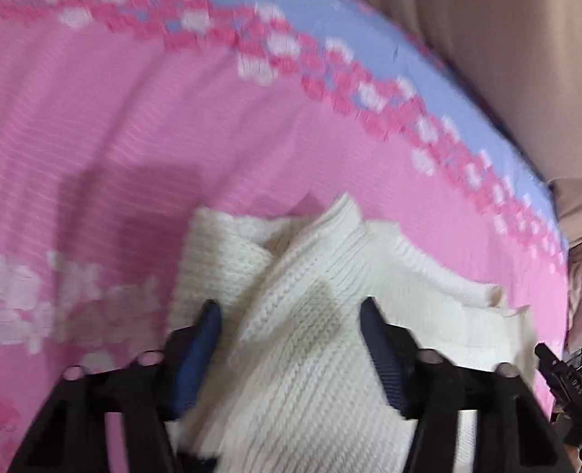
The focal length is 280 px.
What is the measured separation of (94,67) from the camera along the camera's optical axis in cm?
13.0

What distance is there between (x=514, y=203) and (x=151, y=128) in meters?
0.540

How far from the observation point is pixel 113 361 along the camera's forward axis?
0.105 meters

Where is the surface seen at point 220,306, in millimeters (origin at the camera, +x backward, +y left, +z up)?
(-113, 30, -29)

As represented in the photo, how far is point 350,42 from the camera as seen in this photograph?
0.871 feet

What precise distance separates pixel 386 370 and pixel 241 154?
0.141 meters

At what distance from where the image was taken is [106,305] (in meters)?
0.111

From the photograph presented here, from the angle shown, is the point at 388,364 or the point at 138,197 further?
the point at 138,197

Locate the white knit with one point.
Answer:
(312, 365)

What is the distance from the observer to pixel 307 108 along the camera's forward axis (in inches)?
7.93

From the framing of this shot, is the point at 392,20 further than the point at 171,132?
Yes

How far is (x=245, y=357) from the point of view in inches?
4.25

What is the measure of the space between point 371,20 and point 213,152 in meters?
0.374

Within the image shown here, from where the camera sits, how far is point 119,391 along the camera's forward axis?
5.7 centimetres

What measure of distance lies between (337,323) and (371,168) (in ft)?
0.447

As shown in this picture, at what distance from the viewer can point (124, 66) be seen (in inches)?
5.52

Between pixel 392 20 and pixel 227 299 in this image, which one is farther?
pixel 392 20

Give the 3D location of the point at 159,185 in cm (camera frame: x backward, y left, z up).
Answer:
(-13.7, 7.1, 2.7)
